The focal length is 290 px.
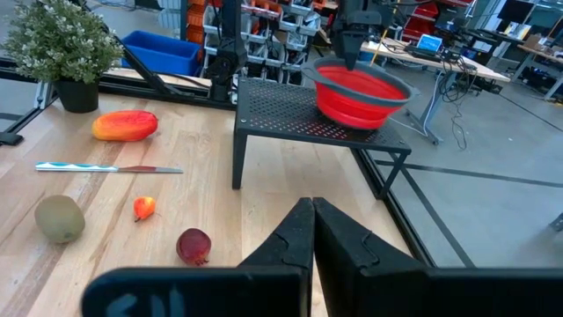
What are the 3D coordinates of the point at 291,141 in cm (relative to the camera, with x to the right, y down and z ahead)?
(2.3, -4.6, 71.2)

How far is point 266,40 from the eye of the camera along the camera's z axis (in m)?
2.167

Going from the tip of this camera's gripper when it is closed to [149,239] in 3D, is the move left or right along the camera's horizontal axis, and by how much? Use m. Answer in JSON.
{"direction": "left", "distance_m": 0.205}

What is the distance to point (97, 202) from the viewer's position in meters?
0.440

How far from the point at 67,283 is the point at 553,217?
10.313 ft

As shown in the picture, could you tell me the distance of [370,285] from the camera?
0.051 meters

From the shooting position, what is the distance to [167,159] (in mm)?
556

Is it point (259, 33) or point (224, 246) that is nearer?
point (224, 246)

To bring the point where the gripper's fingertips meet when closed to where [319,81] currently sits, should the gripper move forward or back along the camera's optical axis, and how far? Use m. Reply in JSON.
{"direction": "forward", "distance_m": 0.359}

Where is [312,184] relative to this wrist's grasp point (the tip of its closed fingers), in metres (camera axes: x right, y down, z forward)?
(0.053, 0.034, 0.488)

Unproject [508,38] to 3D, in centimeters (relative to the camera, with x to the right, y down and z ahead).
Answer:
(352.5, -188.7, 437.4)

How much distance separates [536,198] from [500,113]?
7.505 ft

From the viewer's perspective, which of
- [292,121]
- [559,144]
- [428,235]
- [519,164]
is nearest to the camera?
[292,121]

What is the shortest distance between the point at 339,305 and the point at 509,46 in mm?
6039

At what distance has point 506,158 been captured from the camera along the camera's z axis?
117.10 inches

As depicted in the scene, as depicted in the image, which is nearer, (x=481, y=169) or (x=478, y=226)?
(x=478, y=226)

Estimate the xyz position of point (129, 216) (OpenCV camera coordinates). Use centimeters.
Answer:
(-23.6, 8.7, 43.5)

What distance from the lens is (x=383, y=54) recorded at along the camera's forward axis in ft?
7.383

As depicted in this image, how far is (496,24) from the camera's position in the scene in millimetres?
4450

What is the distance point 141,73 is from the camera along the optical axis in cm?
68.2

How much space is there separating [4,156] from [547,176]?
3.979 meters

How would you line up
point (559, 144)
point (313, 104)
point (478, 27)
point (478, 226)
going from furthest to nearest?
1. point (478, 27)
2. point (559, 144)
3. point (478, 226)
4. point (313, 104)

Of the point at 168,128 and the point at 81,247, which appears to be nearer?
the point at 81,247

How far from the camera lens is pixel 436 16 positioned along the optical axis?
4.451 m

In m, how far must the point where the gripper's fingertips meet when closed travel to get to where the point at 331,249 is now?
0.034

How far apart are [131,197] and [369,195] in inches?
18.12

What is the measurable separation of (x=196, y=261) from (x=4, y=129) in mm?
477
